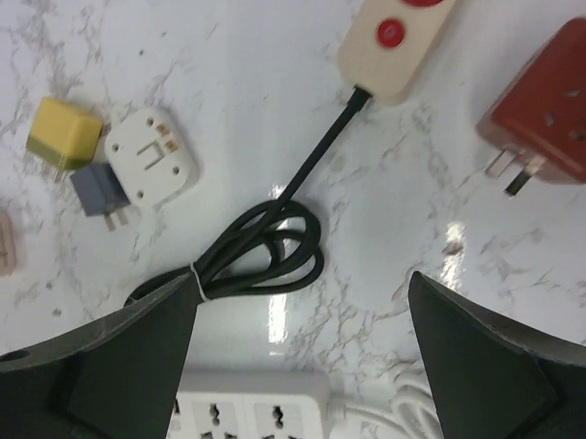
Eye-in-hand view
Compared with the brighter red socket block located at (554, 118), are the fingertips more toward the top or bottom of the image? Bottom
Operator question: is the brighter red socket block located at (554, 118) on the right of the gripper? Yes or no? Yes
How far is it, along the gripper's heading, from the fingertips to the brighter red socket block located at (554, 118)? About 7.0 cm
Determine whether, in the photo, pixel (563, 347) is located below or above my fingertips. Below
